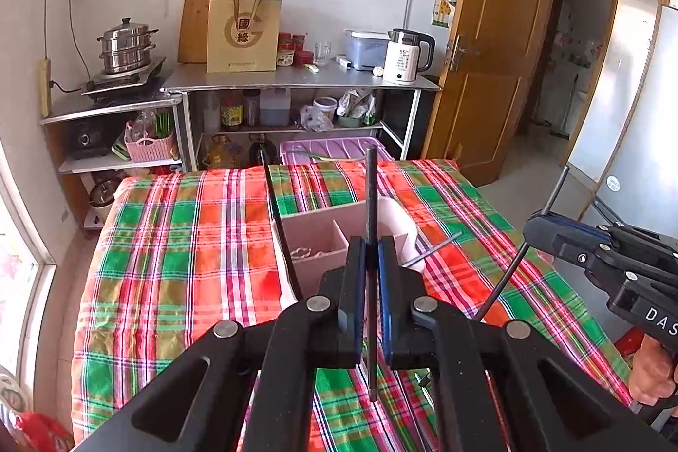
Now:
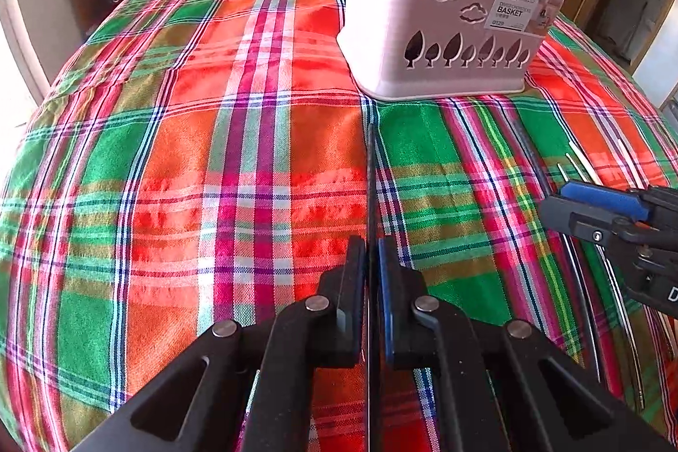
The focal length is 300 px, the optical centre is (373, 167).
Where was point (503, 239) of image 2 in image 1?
[375, 421]
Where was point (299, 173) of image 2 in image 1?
hidden
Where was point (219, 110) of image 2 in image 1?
hidden
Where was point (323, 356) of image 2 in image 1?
on the gripper
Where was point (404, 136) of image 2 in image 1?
[322, 377]
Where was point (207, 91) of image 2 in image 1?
hidden
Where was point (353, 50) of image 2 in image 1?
hidden
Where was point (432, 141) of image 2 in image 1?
[338, 377]
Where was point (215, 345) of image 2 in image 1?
on the gripper
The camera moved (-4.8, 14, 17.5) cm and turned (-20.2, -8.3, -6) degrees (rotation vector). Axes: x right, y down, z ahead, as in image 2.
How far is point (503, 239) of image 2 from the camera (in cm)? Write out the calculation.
Match in image 1: (375, 421)
Lens distortion: too large to triangulate
Depth ≈ 14.0 cm
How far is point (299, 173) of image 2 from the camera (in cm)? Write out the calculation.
Match in image 1: hidden, so can't triangulate
Depth ≈ 14.5 cm
